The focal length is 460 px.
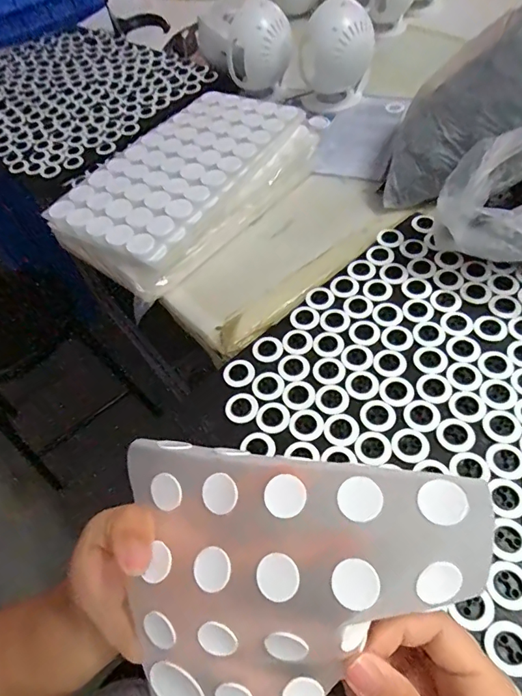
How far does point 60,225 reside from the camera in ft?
1.641

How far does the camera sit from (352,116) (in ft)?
2.265

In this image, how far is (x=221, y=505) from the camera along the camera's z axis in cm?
20.4

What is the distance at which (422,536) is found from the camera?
0.173 metres

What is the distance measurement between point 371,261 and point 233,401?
0.211 metres

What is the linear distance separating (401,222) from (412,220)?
1.3 cm

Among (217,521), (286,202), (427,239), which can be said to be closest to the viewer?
(217,521)

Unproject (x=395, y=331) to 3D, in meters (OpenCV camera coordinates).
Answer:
(0.125, -0.015, 0.425)

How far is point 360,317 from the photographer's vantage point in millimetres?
439

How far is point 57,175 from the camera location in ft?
2.057

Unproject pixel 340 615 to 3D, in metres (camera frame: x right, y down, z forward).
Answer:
(0.031, 0.103, 0.176)

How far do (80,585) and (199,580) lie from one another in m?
0.070

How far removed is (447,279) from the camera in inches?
17.87

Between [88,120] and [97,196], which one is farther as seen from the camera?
[88,120]

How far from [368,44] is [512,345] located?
47.3 centimetres

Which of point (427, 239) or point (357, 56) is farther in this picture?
point (357, 56)

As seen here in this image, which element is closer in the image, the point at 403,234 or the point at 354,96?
the point at 403,234

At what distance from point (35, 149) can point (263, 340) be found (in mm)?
479

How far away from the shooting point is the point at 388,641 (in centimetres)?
19.8

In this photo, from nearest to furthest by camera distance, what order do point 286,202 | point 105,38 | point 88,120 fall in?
point 286,202 → point 88,120 → point 105,38

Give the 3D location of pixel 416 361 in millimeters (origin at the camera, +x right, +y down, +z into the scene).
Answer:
(137, 12, 403)

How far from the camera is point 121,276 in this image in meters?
0.467

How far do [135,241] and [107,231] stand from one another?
0.117 feet
